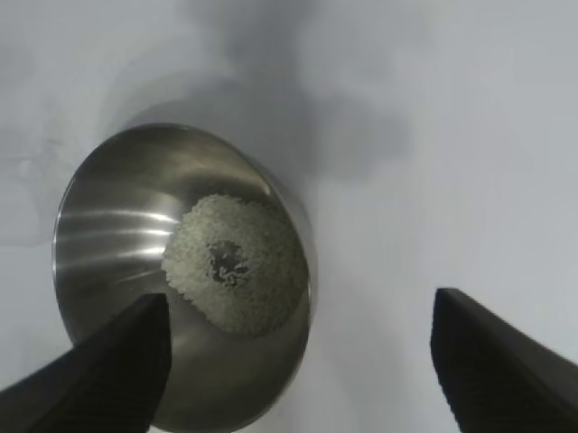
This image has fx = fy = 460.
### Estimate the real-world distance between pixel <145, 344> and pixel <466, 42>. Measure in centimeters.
I get 28.3cm.

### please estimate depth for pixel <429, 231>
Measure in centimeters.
Roughly 31.5cm.

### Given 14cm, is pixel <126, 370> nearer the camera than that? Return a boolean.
true

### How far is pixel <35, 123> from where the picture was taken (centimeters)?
43.6cm from the camera.

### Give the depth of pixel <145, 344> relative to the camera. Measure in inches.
About 4.1in.

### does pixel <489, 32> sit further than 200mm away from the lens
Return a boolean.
true

